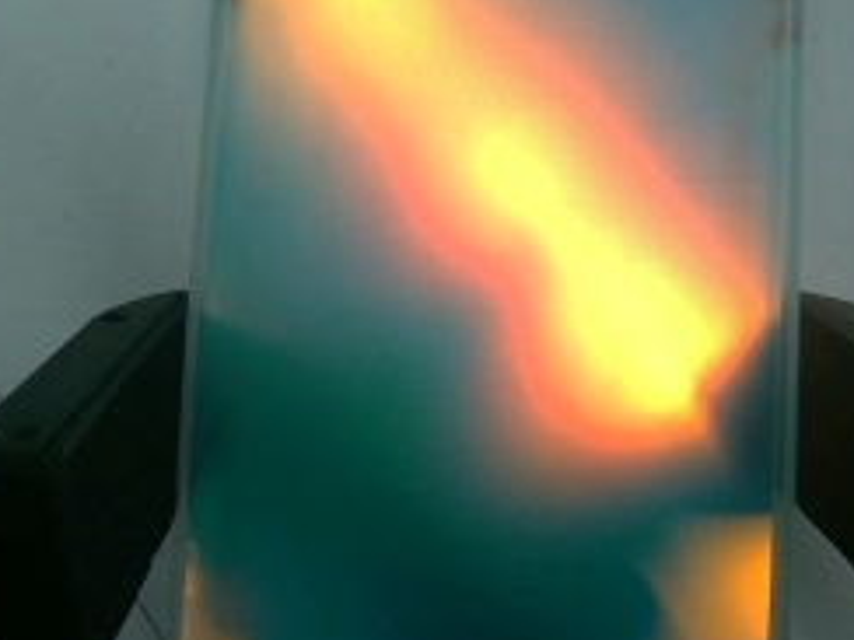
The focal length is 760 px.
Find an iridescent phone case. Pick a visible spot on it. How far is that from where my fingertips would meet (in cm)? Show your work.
Where the fingertips would meet: pixel (472, 344), depth ~ 11.2 cm
Iridescent phone case: pixel (491, 354), depth ~ 8.6 cm
Forward = object depth - fingertip depth = 8.6 - 11.2 = -2.6 cm
Right of the fingertips ~ 0.0 cm
Down from the fingertips ~ 0.0 cm
Total distance = sqrt(forward**2 + right**2 + down**2) = sqrt((-2.6)**2 + 0.0**2 + 0.0**2) = 2.6 cm
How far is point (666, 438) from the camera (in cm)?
8.5
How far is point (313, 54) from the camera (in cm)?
9.0
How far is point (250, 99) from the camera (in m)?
0.089
